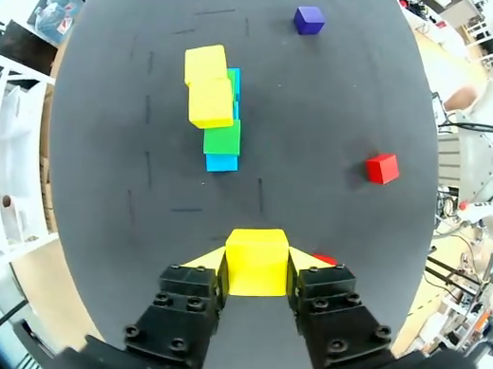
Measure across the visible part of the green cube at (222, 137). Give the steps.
Actual span ≈ 3.0 cm
Endpoints: (204, 137), (239, 137)
Span in the image = 239 − 204 = 35 px
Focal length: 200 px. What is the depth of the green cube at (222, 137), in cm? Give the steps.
Distance = focal length × actual span / span in the image = 200 × 3.0 / 35 = 17.1 cm
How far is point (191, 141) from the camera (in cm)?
21.7
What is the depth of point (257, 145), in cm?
22.4
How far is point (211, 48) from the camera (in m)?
0.128
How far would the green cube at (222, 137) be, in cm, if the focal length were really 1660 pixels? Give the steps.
Distance = focal length × actual span / span in the image = 1660 × 3.0 / 35 = 142.3 cm
